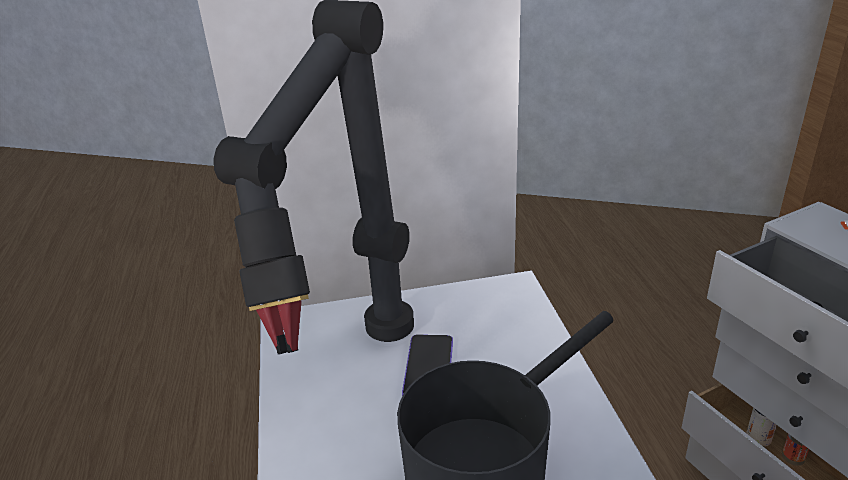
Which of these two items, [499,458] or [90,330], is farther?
[90,330]

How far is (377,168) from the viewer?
1.031m

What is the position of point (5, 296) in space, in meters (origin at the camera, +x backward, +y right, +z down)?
(-3.029, -1.857, 0.251)

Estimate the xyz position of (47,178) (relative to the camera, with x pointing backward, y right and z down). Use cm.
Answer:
(-407.2, -224.7, -36.7)

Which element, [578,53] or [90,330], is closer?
[90,330]

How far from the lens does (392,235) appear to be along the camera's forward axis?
43.09 inches

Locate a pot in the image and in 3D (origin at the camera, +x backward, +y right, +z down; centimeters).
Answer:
(482,417), at (-102.8, 8.8, 26.7)

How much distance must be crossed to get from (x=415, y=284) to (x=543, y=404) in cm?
63.2

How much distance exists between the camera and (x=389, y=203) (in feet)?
3.549

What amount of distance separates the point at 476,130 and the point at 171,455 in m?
1.553

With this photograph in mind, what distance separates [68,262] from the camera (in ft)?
10.651

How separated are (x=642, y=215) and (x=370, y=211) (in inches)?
100.44

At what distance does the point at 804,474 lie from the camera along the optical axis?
5.963ft

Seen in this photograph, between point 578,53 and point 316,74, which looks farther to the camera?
point 578,53

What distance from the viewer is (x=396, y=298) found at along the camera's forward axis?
1.178 meters

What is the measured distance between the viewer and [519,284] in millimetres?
1328

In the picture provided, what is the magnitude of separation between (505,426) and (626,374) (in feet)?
5.022

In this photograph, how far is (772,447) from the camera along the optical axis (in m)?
1.899
